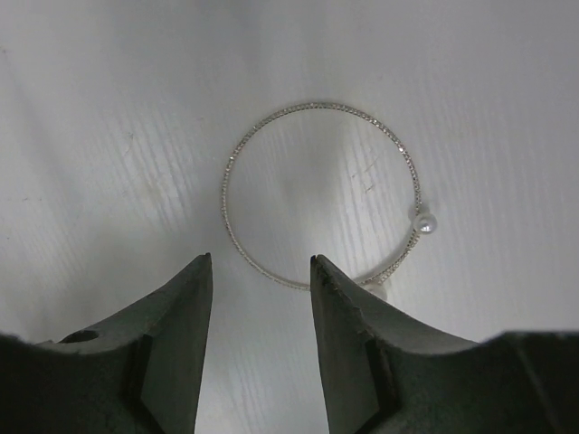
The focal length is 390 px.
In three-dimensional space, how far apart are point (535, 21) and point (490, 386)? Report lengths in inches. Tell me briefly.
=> Around 7.8 in, point to point.
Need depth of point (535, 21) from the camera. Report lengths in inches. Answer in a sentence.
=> The depth is 7.1 in.
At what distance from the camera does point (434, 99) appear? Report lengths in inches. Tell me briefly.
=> 7.6 in or so.
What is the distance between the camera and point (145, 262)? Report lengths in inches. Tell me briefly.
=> Close to 8.9 in.
